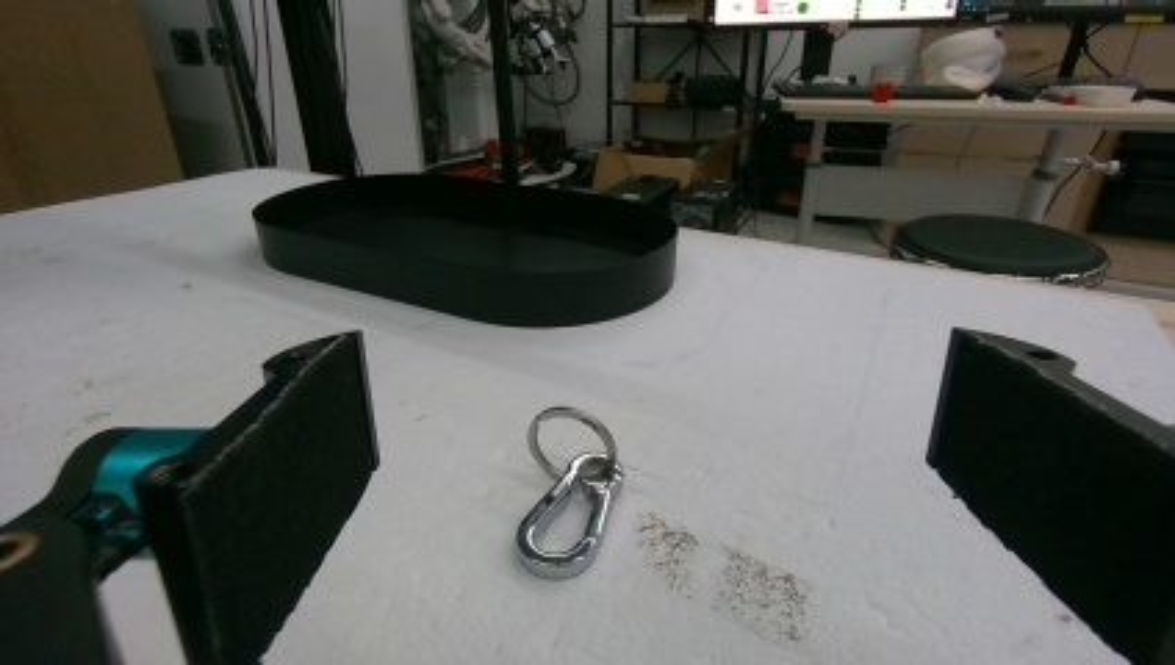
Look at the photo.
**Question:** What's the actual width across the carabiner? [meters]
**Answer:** Approx. 0.020 m.

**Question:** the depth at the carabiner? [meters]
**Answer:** Approx. 0.193 m.

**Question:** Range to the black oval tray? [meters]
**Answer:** Approx. 0.399 m.

